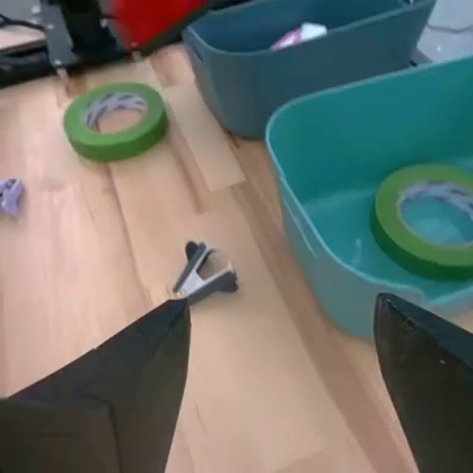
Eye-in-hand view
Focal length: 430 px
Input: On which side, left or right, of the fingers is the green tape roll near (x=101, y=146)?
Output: Left.
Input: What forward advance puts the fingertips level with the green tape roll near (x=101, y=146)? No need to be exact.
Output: Close to 38 cm.
